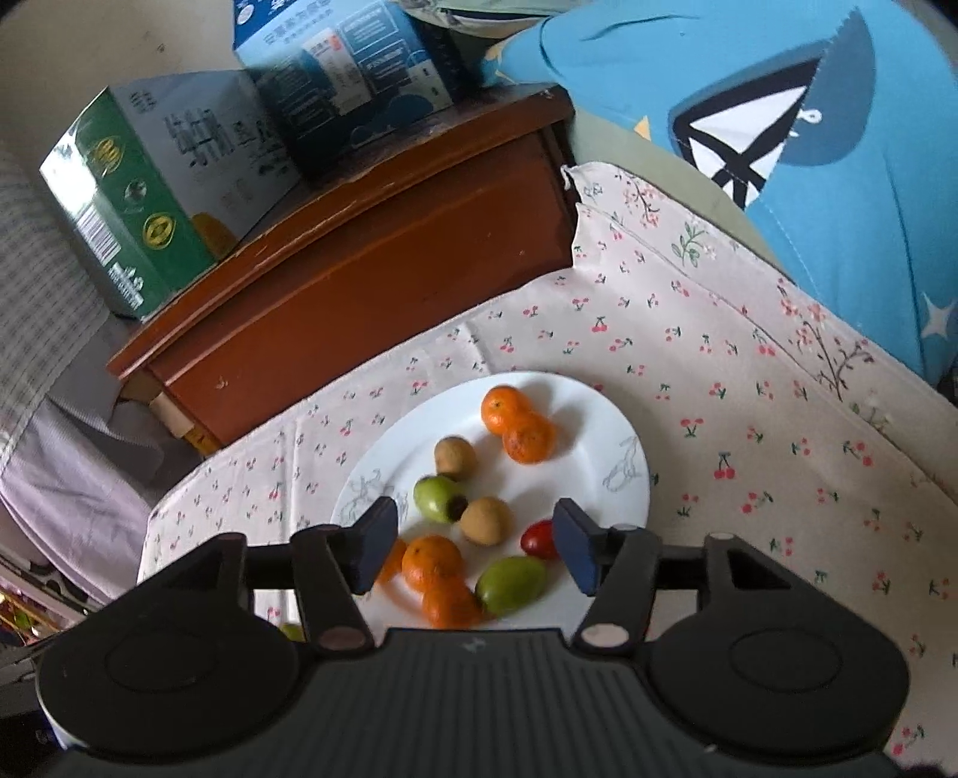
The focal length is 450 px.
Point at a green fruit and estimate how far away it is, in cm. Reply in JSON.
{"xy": [511, 584], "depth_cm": 19.7}
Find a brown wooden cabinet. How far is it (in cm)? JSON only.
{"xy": [358, 280], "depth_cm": 37.2}
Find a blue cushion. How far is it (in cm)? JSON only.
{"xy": [808, 149], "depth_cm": 11.2}
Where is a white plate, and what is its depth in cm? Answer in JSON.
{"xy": [605, 431], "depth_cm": 25.4}
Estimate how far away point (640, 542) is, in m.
0.085
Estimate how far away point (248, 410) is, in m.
0.427
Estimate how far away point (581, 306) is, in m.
0.362
